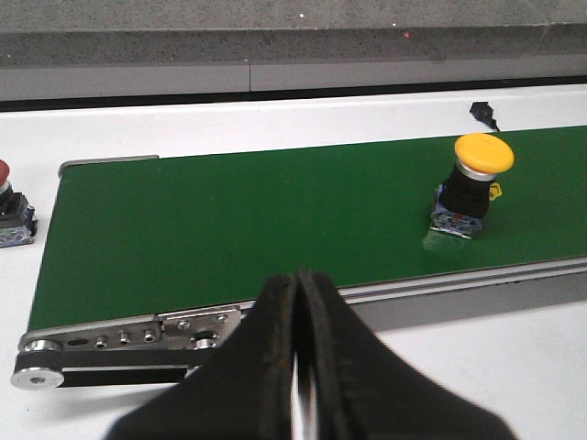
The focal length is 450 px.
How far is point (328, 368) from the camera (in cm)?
7.4
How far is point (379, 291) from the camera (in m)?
0.32
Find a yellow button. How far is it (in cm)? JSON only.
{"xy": [481, 151], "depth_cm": 31.0}
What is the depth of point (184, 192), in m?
0.36
